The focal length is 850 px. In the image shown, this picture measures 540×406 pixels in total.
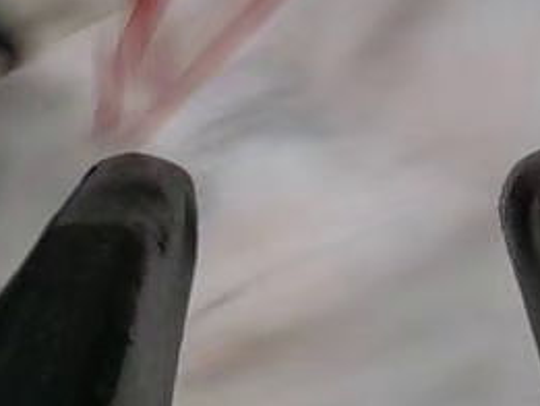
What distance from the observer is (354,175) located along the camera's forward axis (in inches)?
33.38

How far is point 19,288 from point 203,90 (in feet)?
2.711

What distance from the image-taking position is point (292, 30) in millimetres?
883

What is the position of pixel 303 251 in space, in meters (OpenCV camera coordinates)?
(0.034, 0.048, 0.846)

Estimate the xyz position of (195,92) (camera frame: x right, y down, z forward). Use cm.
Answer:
(-7.8, -11.7, 88.7)

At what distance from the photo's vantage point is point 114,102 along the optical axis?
0.897m

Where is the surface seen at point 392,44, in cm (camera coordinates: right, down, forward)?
(12.7, -16.4, 86.2)

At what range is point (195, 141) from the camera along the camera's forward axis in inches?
34.58

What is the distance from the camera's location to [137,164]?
9.6cm

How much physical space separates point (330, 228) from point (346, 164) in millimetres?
67

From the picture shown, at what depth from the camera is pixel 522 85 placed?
83.3 cm

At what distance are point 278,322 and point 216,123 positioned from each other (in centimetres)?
21.3

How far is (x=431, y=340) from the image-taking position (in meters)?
0.814

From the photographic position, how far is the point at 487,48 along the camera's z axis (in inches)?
33.28

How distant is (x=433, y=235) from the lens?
828 millimetres
